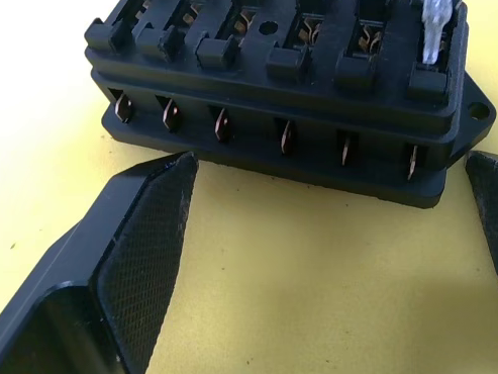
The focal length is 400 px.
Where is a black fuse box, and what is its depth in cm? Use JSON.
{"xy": [301, 83], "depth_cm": 8.8}
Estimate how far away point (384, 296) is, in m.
0.088
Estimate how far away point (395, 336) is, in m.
0.084
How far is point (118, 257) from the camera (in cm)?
6.1
